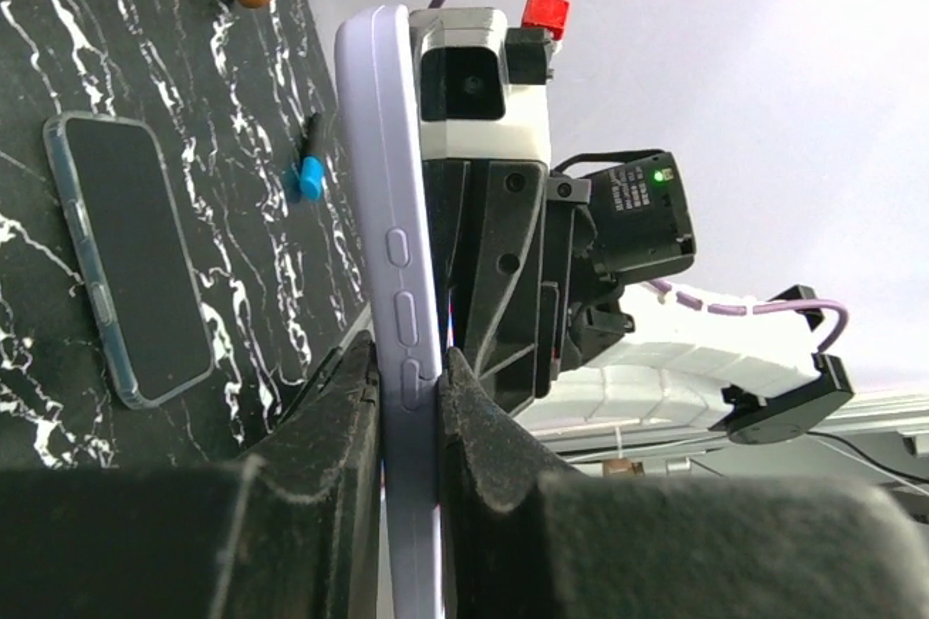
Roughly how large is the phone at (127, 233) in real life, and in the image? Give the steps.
Physical size ~ 15.1 cm
Endpoints: (93, 115), (174, 396)
Size in pixels = sqrt((174 - 93)**2 + (396 - 115)**2) = 292 px
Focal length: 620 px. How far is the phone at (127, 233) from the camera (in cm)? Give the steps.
Distance = focal length * physical size / size in pixels = 620 * 15.1 / 292 = 32.1 cm
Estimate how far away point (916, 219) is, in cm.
69.3
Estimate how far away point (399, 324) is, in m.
0.115
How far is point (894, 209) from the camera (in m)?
0.692
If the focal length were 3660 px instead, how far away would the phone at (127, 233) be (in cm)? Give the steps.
Distance = focal length * physical size / size in pixels = 3660 * 15.1 / 292 = 189.3 cm
